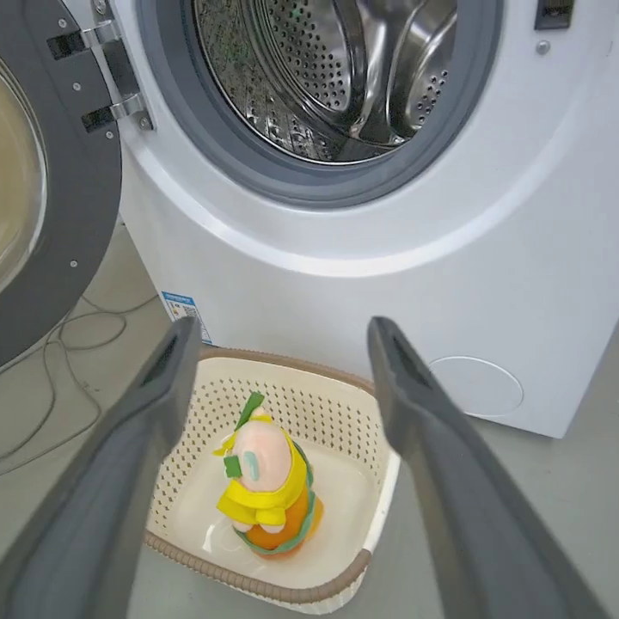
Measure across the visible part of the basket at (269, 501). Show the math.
Physical size ≈ 24.4 cm
Endpoints: (238, 588), (319, 366)
Apparent size = √((319 - 238)² + (588 - 366)²) = 236 px
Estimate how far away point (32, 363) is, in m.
0.860
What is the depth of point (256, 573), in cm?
47.2
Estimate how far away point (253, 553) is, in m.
0.488
